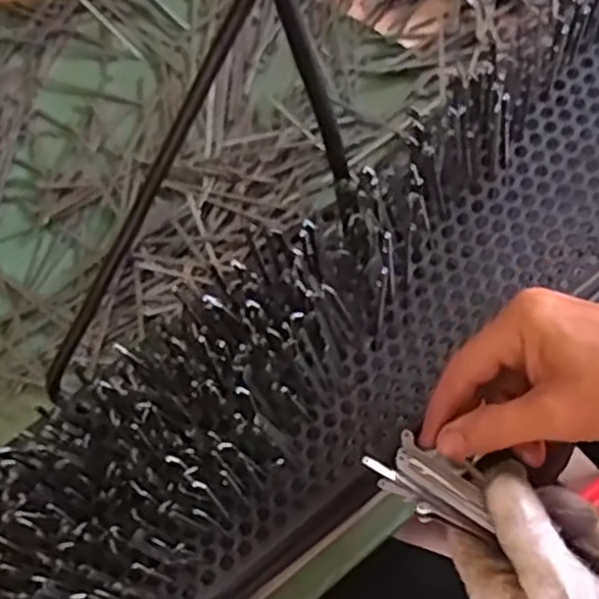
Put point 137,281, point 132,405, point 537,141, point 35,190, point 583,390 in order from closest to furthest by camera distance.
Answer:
point 583,390
point 132,405
point 537,141
point 137,281
point 35,190

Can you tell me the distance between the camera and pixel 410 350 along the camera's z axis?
42.0 cm

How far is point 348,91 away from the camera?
1.987ft

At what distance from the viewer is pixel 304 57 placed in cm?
39.0

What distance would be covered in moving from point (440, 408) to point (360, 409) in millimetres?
66

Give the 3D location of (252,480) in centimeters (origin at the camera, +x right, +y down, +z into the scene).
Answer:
(-2.4, 9.6, 39.9)

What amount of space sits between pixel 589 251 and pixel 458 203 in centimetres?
8.1

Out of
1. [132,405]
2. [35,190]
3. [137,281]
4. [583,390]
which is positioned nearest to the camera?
[583,390]

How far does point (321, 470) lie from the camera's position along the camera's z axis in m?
0.406

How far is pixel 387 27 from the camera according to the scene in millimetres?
634

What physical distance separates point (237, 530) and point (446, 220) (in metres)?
0.214

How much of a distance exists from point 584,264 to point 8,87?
0.483 meters

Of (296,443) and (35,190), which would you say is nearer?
(296,443)

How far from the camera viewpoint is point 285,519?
1.290ft

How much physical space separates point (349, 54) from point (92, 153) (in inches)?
8.21

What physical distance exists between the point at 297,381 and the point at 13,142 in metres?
0.346

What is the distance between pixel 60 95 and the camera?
65.9cm

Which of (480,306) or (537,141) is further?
(537,141)

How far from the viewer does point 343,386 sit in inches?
16.70

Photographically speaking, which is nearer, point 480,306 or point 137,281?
point 480,306

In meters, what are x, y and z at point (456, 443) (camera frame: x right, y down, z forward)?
(0.074, 0.068, 0.352)

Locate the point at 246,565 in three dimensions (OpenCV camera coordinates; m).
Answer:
(-0.027, 0.136, 0.381)

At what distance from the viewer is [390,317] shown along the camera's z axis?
0.435m
